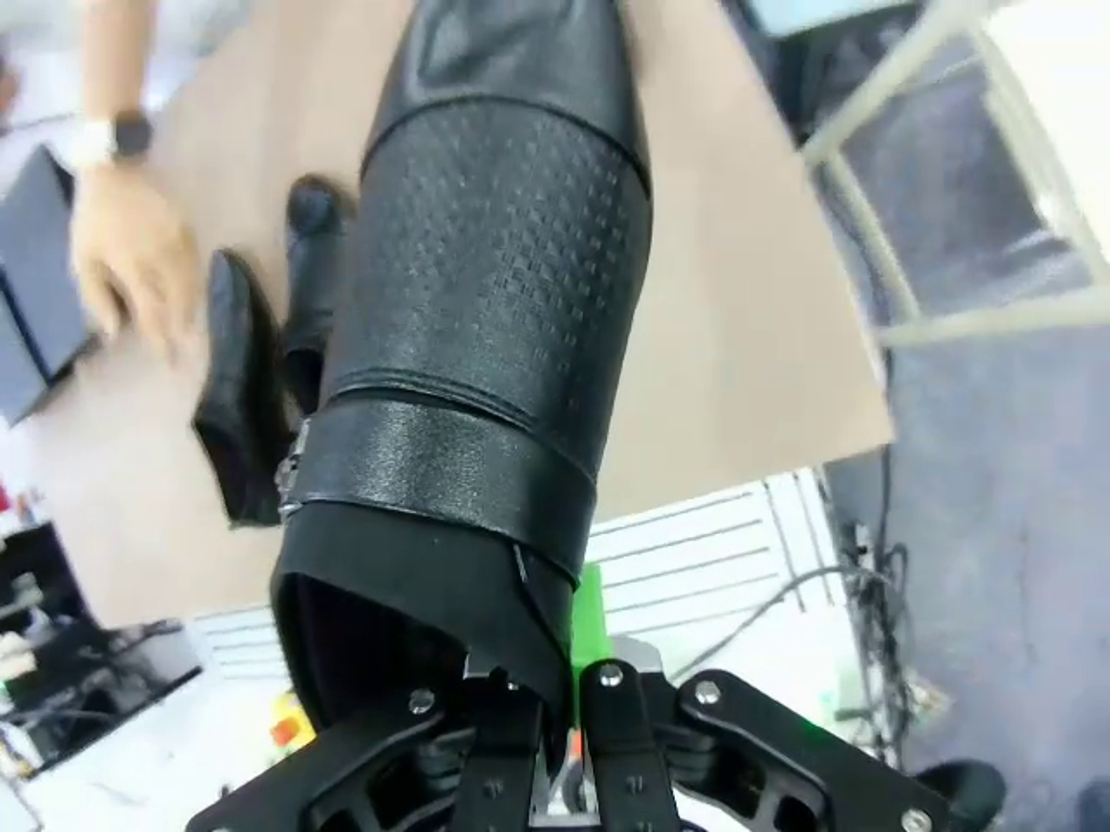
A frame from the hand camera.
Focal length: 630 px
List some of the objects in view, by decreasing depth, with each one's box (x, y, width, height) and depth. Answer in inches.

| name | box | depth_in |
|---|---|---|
| beige metal frame | [801, 0, 309, 347] | 26.1 |
| black leather shoe | [193, 251, 97, 276] | 19.7 |
| black leather shoe | [281, 175, 69, 241] | 19.2 |

